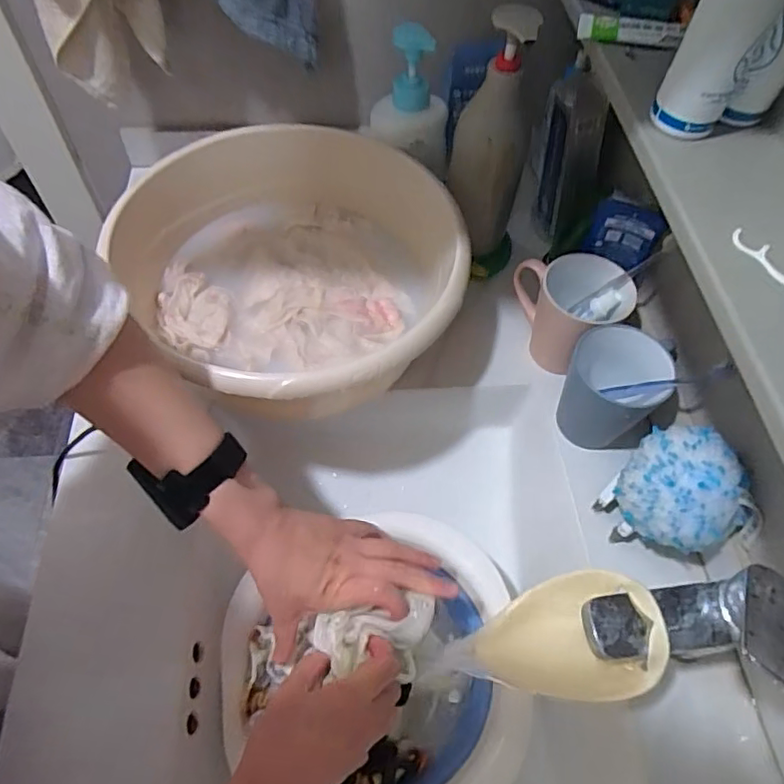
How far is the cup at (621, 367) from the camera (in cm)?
56.3
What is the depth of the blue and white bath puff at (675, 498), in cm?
48.6
